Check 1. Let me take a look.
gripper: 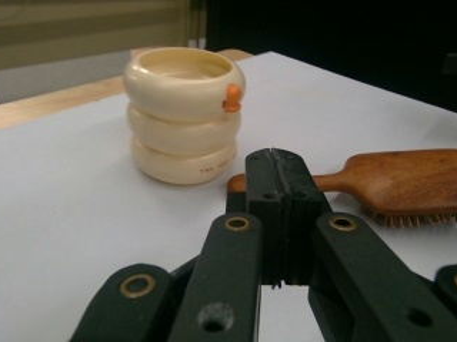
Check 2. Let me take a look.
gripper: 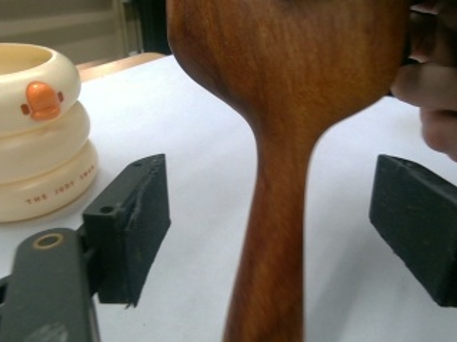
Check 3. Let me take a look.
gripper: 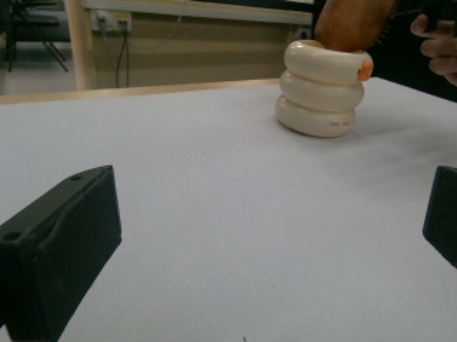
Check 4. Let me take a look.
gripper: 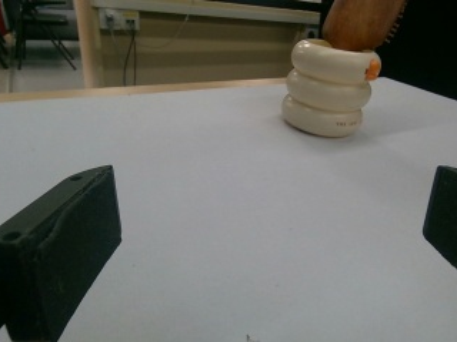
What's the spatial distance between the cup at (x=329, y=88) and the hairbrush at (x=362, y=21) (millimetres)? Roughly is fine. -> 83 mm
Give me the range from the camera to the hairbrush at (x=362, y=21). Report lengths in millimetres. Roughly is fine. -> 336 mm
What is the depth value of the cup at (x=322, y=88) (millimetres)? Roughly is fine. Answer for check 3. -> 341 mm
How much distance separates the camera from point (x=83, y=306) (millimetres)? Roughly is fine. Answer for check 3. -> 160 mm
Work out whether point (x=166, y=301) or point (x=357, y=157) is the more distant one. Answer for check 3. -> point (x=357, y=157)
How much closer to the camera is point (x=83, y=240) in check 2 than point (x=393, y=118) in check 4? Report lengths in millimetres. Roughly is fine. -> 392 mm
